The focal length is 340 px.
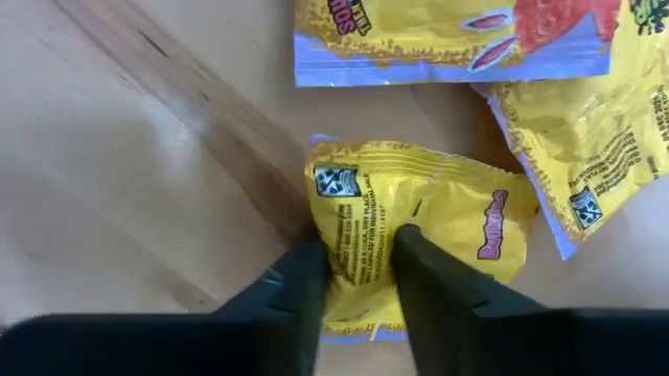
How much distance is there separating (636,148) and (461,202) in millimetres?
63

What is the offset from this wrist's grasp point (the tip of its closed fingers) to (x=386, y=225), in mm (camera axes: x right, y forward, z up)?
(4, -17, 8)

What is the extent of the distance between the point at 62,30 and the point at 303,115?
0.191 feet

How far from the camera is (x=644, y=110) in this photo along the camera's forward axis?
104 mm

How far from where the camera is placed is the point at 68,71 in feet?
0.259

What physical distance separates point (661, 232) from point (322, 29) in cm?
16.1

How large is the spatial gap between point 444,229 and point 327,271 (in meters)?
0.037

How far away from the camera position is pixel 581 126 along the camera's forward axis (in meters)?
0.100

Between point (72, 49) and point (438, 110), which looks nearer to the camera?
point (72, 49)

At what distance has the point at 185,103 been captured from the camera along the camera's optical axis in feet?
0.284

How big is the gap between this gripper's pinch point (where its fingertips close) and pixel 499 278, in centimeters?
4.5

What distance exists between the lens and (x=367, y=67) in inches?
3.26

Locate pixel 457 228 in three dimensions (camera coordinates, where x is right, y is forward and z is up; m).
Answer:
(0.037, 0.101, -0.013)

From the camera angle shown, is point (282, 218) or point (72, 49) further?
point (282, 218)

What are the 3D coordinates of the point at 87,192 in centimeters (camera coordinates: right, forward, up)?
(-6.5, 8.9, -0.2)

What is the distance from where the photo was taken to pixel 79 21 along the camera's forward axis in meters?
0.076

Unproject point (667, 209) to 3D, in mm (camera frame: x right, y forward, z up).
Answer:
(134, 135, -10)

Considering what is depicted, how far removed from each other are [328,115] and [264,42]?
0.025 m

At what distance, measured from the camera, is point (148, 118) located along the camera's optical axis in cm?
8.6

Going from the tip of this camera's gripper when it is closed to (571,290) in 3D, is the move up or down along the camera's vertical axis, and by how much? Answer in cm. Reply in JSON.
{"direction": "down", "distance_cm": 2.5}

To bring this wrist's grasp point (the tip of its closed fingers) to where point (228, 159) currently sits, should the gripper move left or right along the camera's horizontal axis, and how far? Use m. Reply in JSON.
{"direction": "left", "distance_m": 0.039}

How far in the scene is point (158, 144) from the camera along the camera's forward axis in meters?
0.088

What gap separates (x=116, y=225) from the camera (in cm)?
9.3
